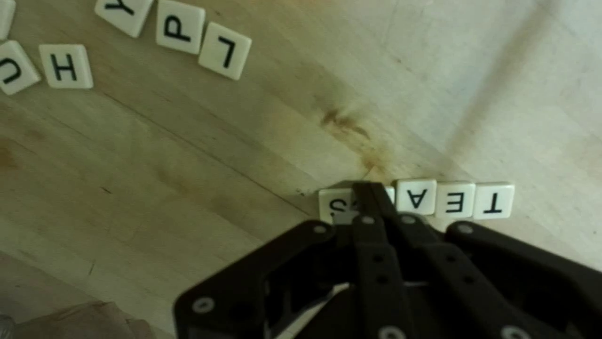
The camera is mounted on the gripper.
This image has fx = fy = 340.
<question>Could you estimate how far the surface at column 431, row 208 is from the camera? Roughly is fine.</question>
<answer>Roughly 17 centimetres.</answer>
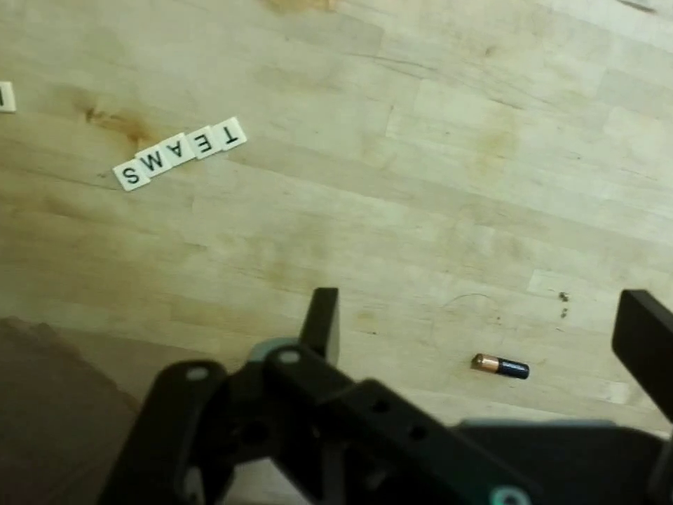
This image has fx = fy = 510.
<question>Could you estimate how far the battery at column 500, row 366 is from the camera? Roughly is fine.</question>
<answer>Roughly 45 centimetres.</answer>
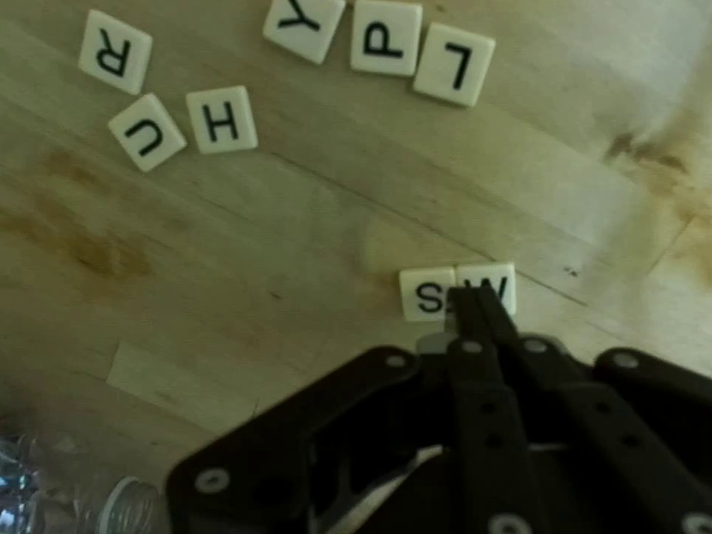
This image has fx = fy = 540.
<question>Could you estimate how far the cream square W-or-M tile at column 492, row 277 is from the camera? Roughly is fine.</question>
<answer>Roughly 18 centimetres.</answer>
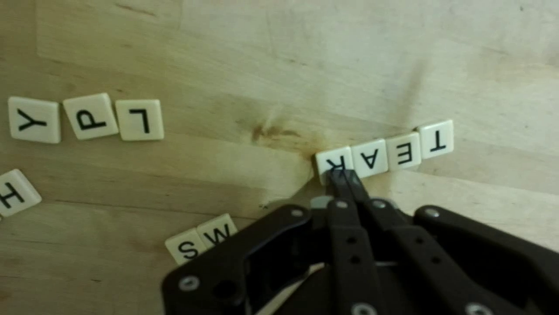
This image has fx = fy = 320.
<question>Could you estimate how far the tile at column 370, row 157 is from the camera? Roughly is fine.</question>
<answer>Roughly 17 centimetres.</answer>
